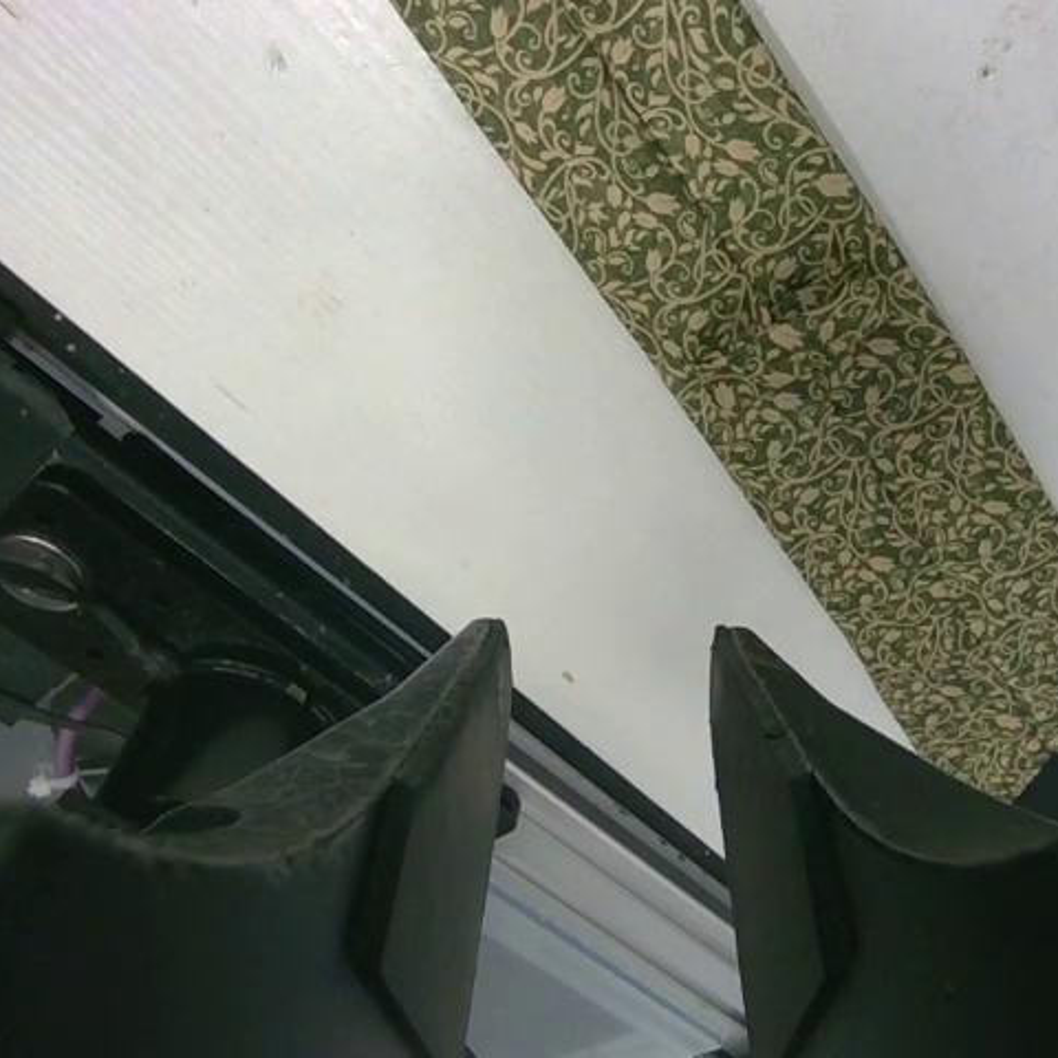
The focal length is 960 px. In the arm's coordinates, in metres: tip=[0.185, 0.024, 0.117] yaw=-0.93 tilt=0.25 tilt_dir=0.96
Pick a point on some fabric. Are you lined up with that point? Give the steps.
Fabric: at (629, 98)
Where the gripper would land: (647, 342)
Gap right in the image ≈ -0.004 m
Gap up in the image ≈ 0.057 m
Image right, in the arm's axes = (cos(yaw), sin(yaw)) = (cos(-0.93), sin(-0.93)) = (0.598, -0.802)
Image up, in the arm's axes = (-sin(yaw), cos(yaw)) = (0.802, 0.598)
Move = gap right × image right + gap up × image up = -0.004 × (0.598, -0.802) + 0.057 × (0.802, 0.598) = (0.043, 0.037) m
New position = tip + move = (0.185, 0.024) + (0.043, 0.037) = (0.228, 0.061) m
Length of the move = √(0.043² + 0.037²) = 0.057 m
Lined up (within 0.02 m)? 0.057 ≥ 0.02, so no
